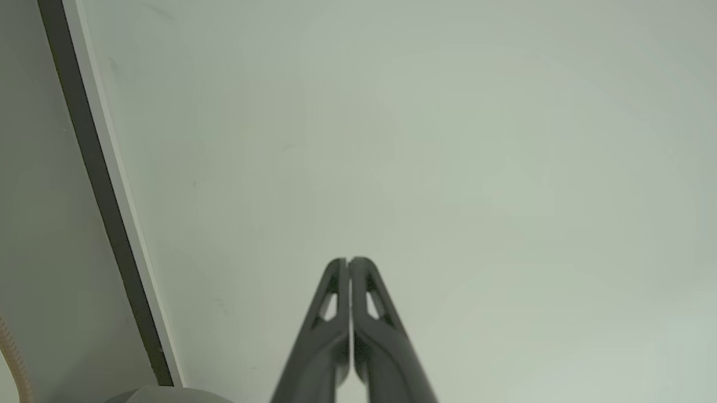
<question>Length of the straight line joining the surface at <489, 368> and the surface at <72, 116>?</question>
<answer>about 100.1 centimetres</answer>
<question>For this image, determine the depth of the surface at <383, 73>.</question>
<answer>about 62.9 centimetres</answer>
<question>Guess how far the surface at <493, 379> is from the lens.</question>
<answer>about 89.4 centimetres</answer>
